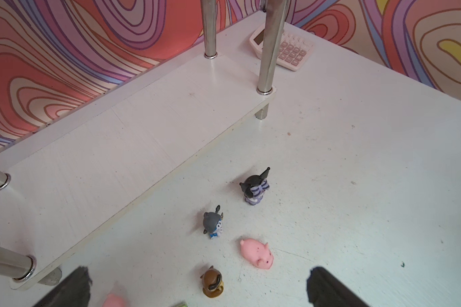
Q1. After a 10 inches push forward along its pointing axis, is the end effector still shy of the pig at (256, 253)?
A1. no

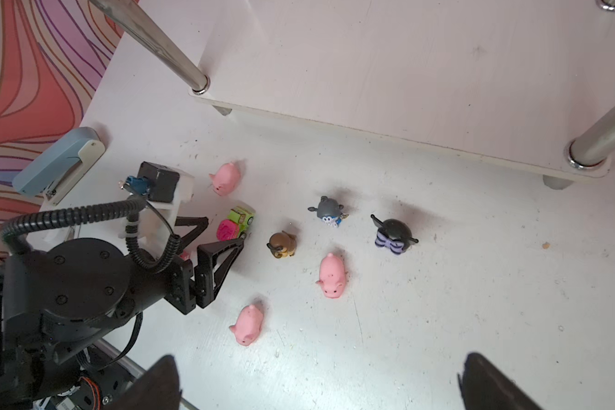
Q2. After a 20 inches push forward along its pointing axis, is the end effector still shy of the brown figurine at (283, 243)?
A2. no

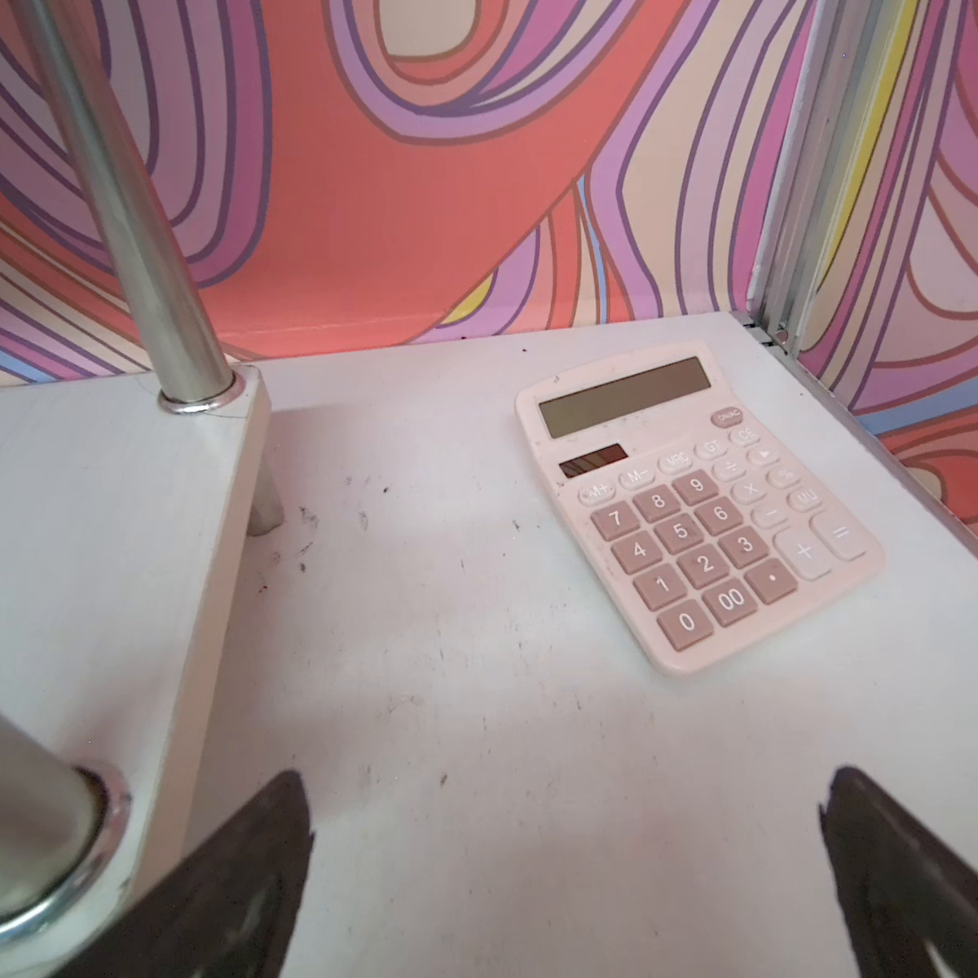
Q3. After a 10 inches push forward along its pointing axis, is the end effector still shy of the calculator at (723, 544)?
A3. no

